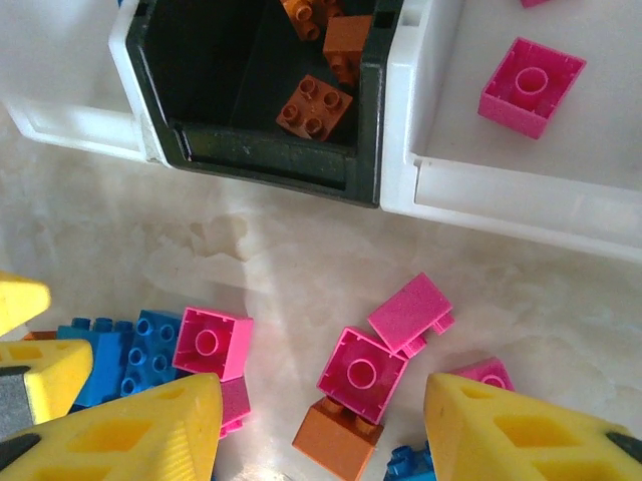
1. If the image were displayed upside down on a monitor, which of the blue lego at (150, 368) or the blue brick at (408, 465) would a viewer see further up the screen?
The blue brick
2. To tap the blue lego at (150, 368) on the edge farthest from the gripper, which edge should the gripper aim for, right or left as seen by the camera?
Left
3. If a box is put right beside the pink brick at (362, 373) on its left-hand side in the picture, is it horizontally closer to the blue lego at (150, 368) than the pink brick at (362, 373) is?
Yes
